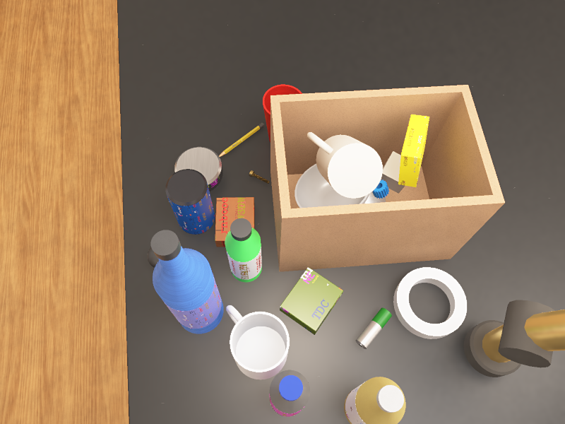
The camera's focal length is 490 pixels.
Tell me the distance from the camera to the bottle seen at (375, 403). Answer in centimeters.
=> Roughly 59.9 centimetres.
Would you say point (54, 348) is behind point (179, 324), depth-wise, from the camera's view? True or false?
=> true
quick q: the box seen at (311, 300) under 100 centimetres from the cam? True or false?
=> true
